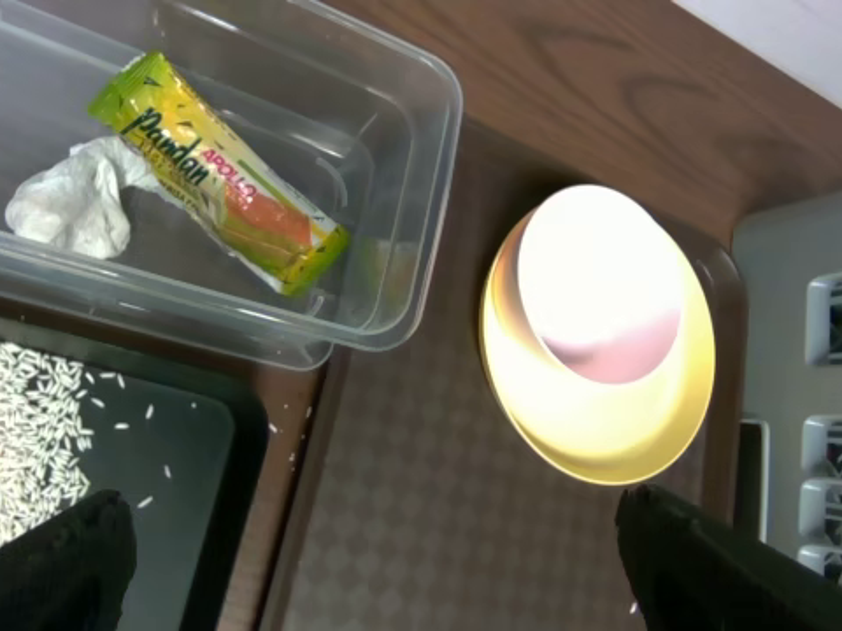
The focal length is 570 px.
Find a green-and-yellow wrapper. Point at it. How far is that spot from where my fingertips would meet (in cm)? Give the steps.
Where the fingertips would meet: pixel (367, 518), depth ≈ 9.5 cm
Green-and-yellow wrapper: pixel (288, 242), depth ≈ 30.2 cm
Ahead = object depth - fingertip depth = 30.2 - 9.5 = 20.7 cm
Right of the fingertips ≈ -4.4 cm
Down from the fingertips ≈ -7.3 cm
Total distance = sqrt(ahead^2 + right^2 + down^2) = sqrt(20.7^2 + (-4.4)^2 + (-7.3)^2) = 22.4 cm
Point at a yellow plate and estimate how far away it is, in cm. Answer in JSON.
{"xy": [611, 430], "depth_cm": 37.3}
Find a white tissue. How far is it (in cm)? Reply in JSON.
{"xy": [65, 212], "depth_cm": 24.7}
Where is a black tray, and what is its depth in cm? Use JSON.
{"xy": [202, 437], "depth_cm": 28.7}
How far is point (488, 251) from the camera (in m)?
0.366
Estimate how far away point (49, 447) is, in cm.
26.2
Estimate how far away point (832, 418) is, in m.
0.355
